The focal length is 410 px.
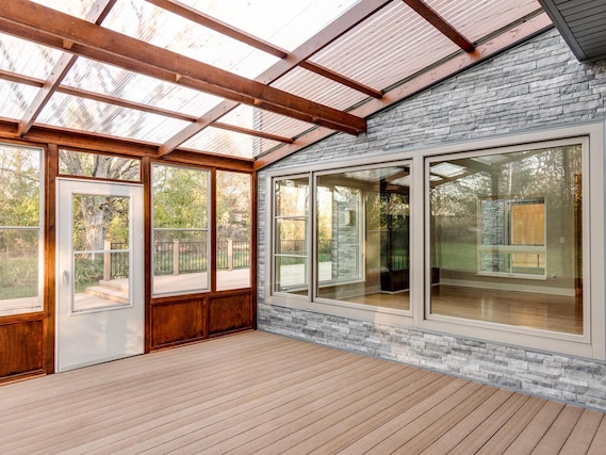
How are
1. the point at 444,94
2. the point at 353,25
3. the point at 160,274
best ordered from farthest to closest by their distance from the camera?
the point at 160,274 → the point at 444,94 → the point at 353,25

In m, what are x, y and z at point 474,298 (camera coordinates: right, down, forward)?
(1.83, 0.76, 4.37)

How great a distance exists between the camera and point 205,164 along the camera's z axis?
584 cm

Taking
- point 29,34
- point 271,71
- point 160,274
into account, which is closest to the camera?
point 29,34

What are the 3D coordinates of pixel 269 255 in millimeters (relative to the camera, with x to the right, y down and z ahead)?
(-513, 429, 6357)

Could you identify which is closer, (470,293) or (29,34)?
(29,34)

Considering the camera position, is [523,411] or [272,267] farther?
[272,267]

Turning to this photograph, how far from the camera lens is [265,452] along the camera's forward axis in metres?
2.84

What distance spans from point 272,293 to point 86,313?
259 cm

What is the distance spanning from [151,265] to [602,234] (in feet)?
16.1

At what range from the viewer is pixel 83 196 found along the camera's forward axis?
4.77 meters

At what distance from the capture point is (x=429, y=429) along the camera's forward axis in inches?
124

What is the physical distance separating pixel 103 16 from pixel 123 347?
12.5ft

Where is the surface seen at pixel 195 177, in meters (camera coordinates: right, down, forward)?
(-1.54, -0.71, 5.85)

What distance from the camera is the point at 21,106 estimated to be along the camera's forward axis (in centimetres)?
386

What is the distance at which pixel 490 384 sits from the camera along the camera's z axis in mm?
4047

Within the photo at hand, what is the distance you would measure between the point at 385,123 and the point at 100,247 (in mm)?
3733

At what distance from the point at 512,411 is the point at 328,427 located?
160cm

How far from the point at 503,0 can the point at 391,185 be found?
2229 mm

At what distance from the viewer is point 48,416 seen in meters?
3.42

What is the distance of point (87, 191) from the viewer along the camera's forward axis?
479cm

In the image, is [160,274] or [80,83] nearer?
[80,83]

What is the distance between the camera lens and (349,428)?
10.4 feet
